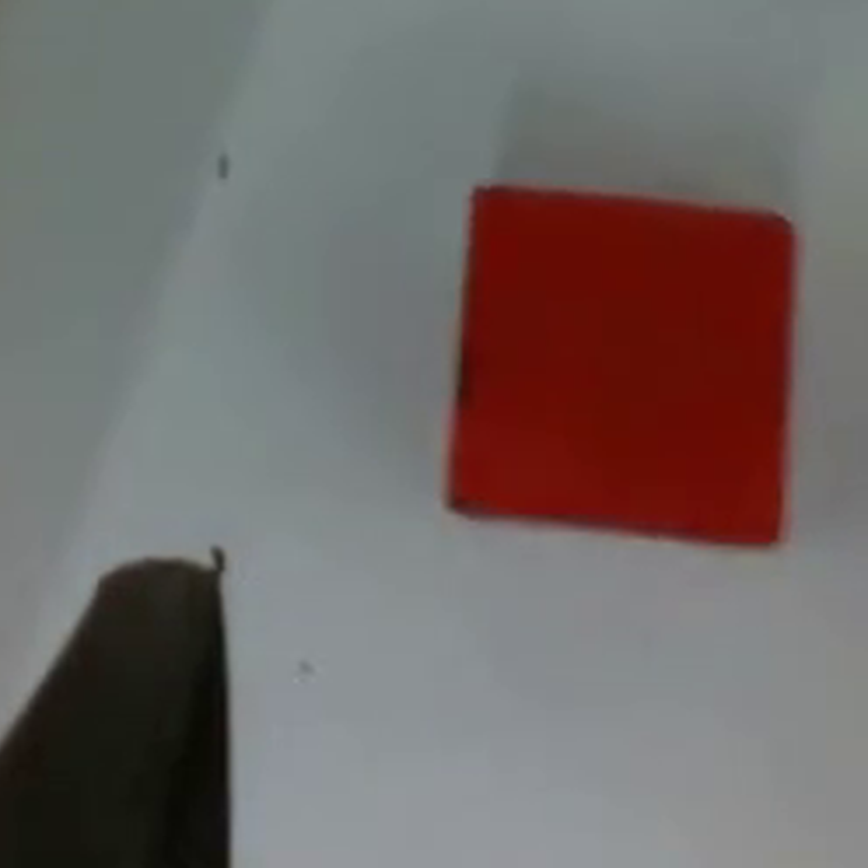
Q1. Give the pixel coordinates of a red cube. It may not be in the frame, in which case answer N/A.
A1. (628,362)

